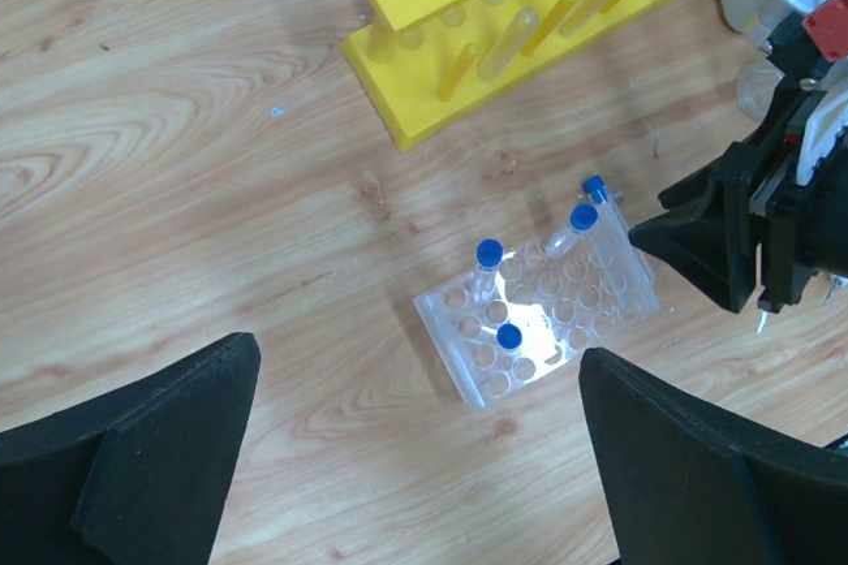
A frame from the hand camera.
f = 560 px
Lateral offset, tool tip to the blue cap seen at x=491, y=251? 3.5 centimetres right
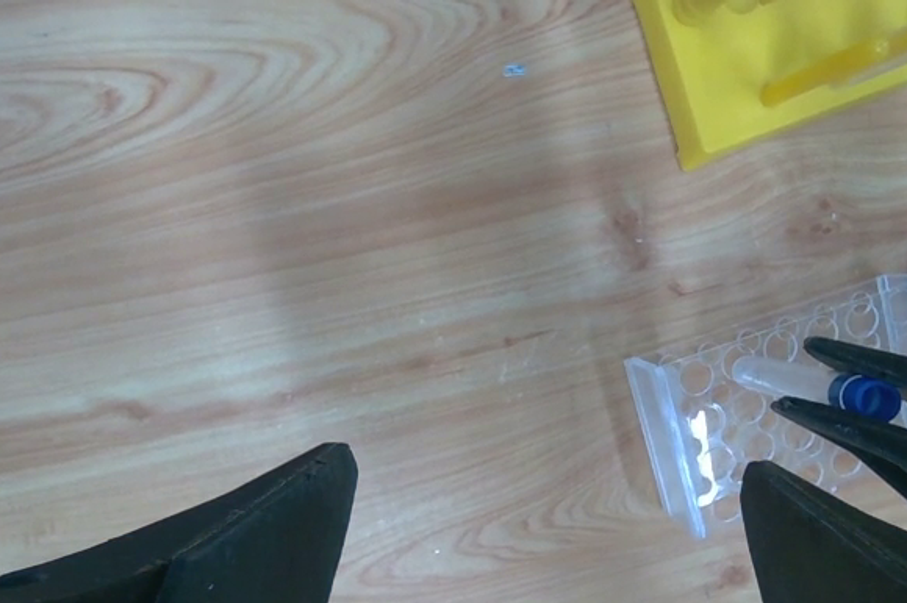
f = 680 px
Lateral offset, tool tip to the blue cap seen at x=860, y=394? 8.5 centimetres right
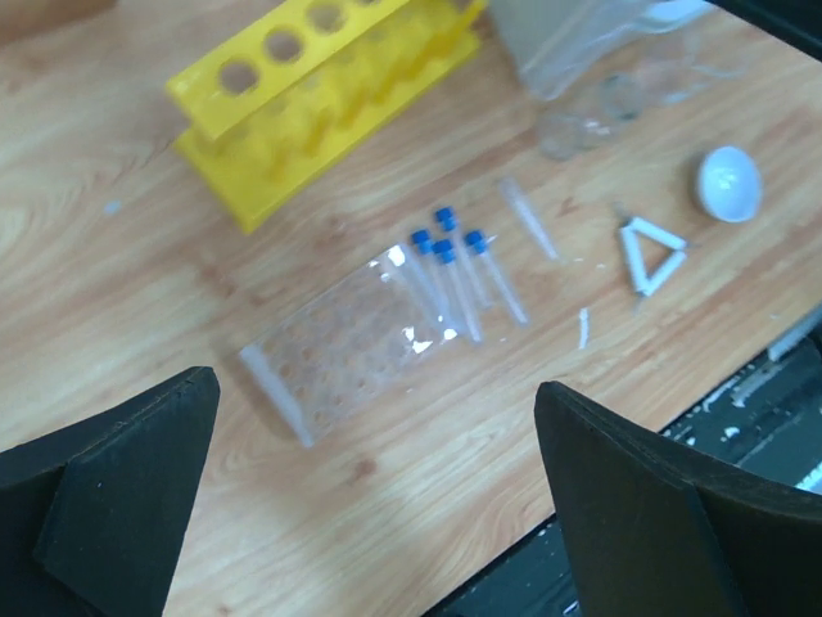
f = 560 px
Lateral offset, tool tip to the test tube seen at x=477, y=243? 7.3 centimetres right
